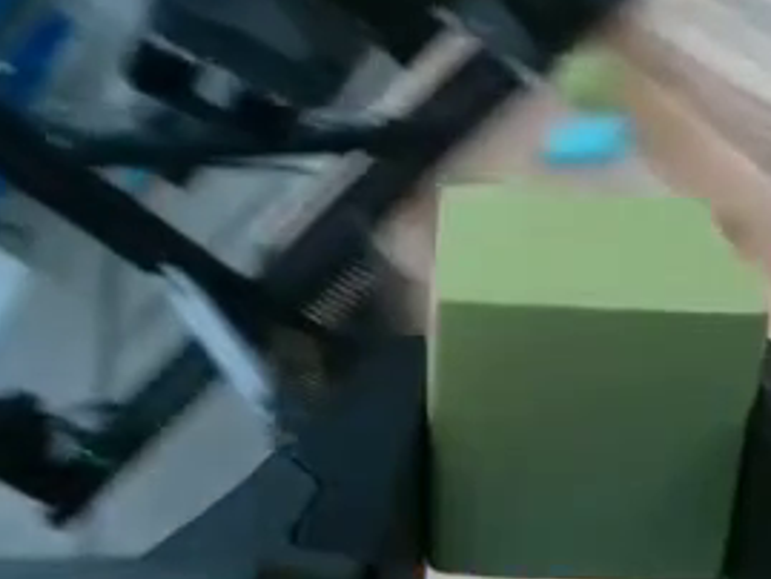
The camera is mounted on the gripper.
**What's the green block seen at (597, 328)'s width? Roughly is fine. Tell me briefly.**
1 inch

